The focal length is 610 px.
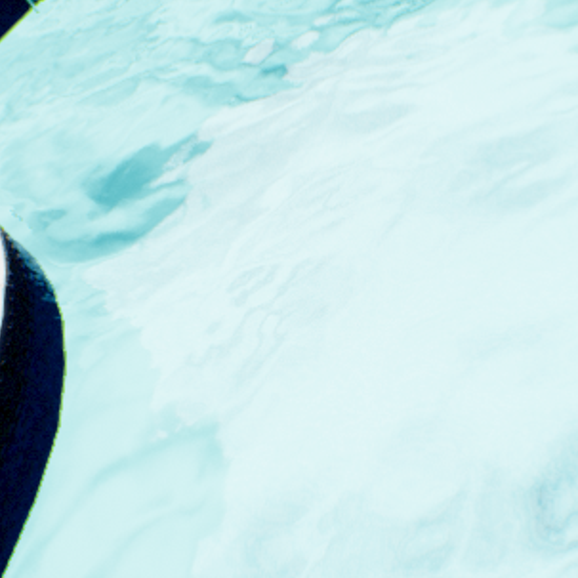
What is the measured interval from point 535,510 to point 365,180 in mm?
4119

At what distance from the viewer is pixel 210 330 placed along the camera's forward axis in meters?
6.61

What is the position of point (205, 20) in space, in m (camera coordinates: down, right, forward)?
(-4.48, -1.34, 10.60)

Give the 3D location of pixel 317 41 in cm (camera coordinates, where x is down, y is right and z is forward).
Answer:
(-365, 47, 919)

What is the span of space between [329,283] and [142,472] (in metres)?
2.68

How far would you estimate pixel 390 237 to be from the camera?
256 inches

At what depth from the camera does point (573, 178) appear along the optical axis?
20.1 feet

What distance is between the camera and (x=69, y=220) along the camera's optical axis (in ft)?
28.3

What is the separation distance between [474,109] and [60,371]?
5.48 metres

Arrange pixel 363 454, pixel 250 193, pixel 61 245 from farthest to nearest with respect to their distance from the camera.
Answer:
pixel 61 245
pixel 250 193
pixel 363 454

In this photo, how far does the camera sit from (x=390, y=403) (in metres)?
5.37

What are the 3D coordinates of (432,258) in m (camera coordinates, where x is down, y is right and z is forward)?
(-0.30, 1.49, 6.15)

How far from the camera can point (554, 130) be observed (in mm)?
6586

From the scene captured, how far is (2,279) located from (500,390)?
3875mm

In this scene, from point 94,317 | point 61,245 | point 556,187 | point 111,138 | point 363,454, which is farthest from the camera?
point 111,138

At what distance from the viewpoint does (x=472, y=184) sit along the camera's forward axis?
21.5 ft

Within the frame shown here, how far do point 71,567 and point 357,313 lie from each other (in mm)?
3312

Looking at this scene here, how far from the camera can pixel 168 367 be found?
651 cm

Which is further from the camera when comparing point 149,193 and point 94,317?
point 149,193

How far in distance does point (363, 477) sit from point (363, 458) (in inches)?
6.6

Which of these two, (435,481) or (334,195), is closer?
(435,481)

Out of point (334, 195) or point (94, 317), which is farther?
point (334, 195)

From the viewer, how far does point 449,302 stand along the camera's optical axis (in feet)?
18.9
